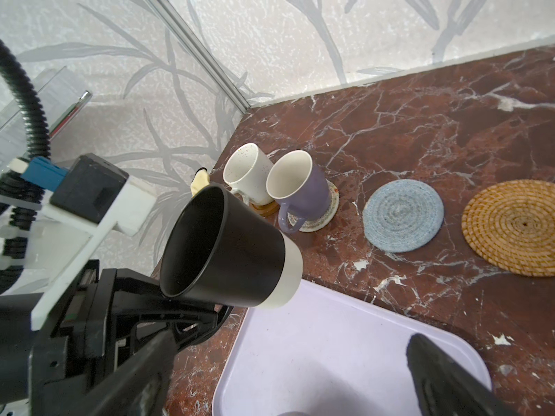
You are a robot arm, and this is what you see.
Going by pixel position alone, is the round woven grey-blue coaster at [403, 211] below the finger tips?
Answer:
no
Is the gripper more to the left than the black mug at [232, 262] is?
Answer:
no
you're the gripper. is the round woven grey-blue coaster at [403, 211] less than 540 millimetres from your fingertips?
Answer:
yes
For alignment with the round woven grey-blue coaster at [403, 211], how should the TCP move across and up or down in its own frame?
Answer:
right: 6.7 inches, then down: 2.6 inches
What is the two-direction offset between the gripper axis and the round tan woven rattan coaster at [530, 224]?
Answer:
right: 10.4 inches, then down: 1.5 inches
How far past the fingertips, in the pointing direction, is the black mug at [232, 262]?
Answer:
2.8 inches
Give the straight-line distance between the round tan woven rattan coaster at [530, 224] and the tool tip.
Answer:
12.2 inches
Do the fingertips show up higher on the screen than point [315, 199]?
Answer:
no
